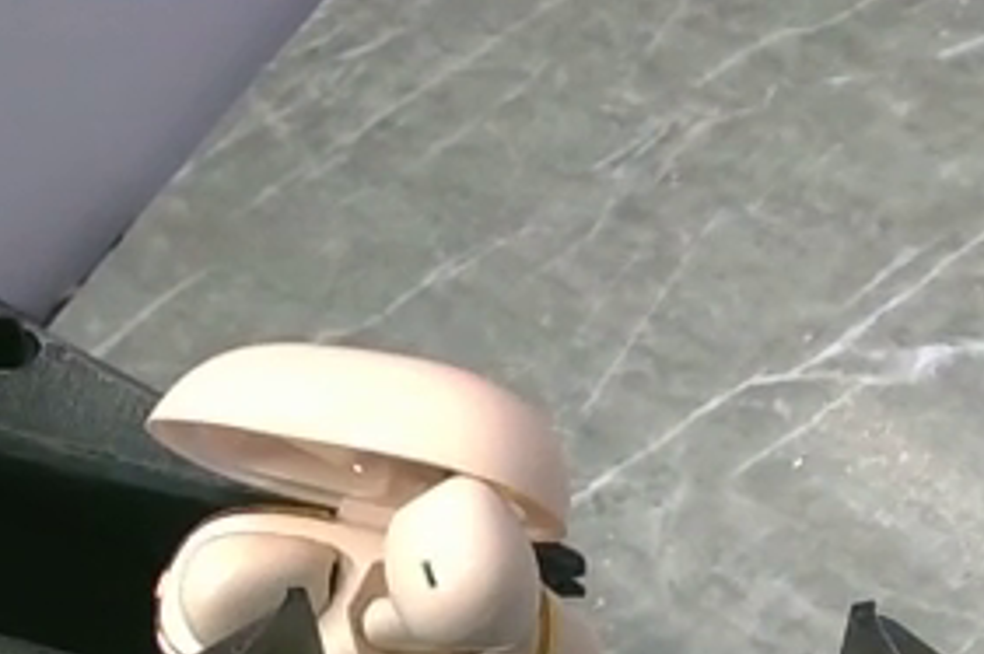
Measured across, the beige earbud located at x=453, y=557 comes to 15 mm.
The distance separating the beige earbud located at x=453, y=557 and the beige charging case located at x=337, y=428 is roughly 22 mm.
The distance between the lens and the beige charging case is 145 mm.
